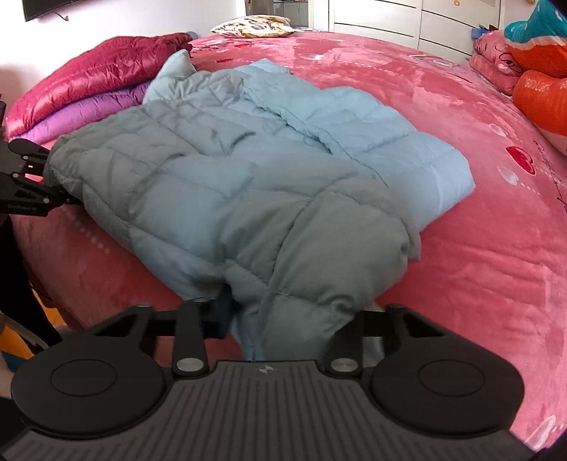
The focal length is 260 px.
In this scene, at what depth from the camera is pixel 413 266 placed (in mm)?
212

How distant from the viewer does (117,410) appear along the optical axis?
0.04 metres

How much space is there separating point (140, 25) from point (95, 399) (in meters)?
2.31

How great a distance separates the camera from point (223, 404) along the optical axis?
4.5cm

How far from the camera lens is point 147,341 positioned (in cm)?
7.0

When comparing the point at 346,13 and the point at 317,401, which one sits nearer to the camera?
the point at 317,401

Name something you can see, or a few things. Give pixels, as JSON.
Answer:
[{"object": "dark red jacket", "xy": [89, 78]}]

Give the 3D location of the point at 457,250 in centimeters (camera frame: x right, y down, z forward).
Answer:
(19.3, 2.2, 22.1)

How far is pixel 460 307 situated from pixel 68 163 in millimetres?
389

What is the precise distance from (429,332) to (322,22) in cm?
280.0

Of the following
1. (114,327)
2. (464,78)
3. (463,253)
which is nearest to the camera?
(114,327)

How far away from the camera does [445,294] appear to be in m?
0.19

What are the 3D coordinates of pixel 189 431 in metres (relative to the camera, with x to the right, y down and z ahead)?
(-0.015, 0.038, 0.037)

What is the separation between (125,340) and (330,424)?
0.187 feet

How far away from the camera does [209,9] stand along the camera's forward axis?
1870mm

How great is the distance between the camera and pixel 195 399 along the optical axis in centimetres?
4.5

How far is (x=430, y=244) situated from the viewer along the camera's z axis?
0.741 feet

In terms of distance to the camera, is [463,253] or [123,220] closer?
[123,220]
